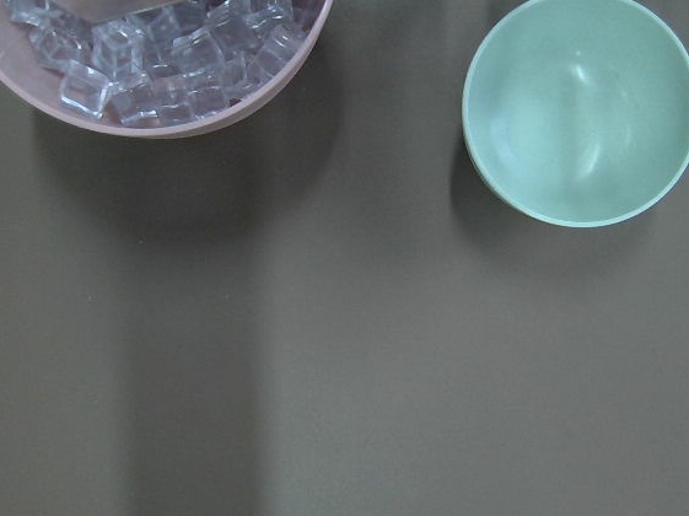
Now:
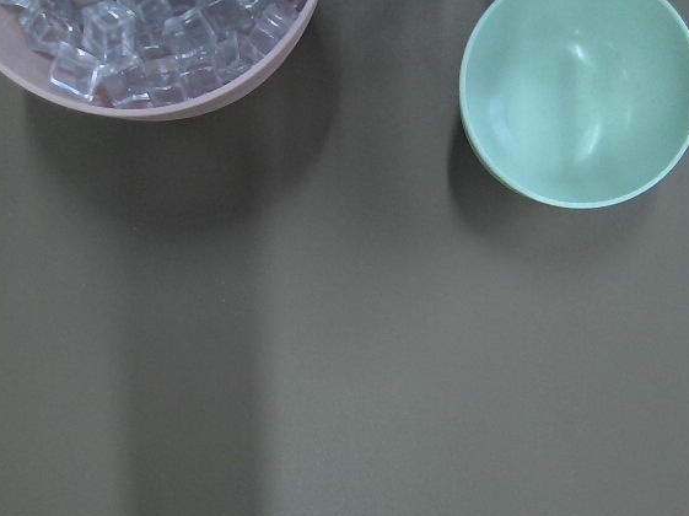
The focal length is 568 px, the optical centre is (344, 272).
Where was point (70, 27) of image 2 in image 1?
[79, 45]
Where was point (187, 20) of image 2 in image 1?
[195, 40]
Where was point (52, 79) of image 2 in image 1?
[62, 97]
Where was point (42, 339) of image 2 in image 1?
[46, 352]
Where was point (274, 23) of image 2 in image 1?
[281, 44]
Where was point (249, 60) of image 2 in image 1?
[256, 80]
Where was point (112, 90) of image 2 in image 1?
[120, 107]
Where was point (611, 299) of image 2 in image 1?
[610, 315]
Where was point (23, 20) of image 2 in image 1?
[34, 37]
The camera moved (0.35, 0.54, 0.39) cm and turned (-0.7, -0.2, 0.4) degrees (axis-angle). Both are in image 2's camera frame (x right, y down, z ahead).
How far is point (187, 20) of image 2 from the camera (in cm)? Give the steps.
Match in image 1: (195, 40)
Lens distortion: small
With the camera's turn undone = (195, 40) rotated by (0.7, 0.2, -0.4) degrees = (195, 33)
Shift in y = 33 - 20 = 13 px
Pixels from centre = 33 - 272 = -239 px
Depth = (focal length * move down - pixels from centre * move ahead) / shift = (568 * 0.54 - (-239) * 0.39) / 13 = (306.72 - (-93.21)) / 13 = 399.93 / 13 = 30.8 cm
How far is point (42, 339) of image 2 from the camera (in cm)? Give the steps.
Match in image 1: (46, 352)
Lens distortion: small
With the camera's turn undone = (46, 352) rotated by (0.7, 0.2, -0.4) degrees = (50, 347)
Shift in x = 50 - 42 = 8 px, too small to triangulate
Depth: about 36.5 cm
